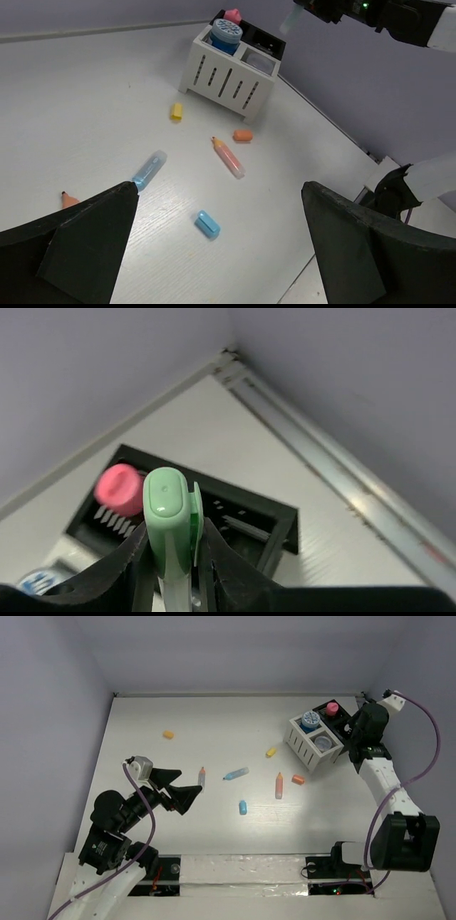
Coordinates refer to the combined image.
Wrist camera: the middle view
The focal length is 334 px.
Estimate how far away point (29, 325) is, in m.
0.39
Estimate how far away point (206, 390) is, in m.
0.53
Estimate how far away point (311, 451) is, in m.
0.43
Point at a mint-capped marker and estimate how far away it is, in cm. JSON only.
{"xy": [170, 532], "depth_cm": 10.7}
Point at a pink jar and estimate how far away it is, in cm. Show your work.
Position in the image: (119, 488)
Endpoints: (111, 510), (135, 468)
Size in the image = √((135 - 111)² + (510 - 468)²) = 48 px
Actual size ≈ 4.2 cm
Depth = focal length × actual size / size in the image = 334 × 4.2 / 48 = 29.2 cm
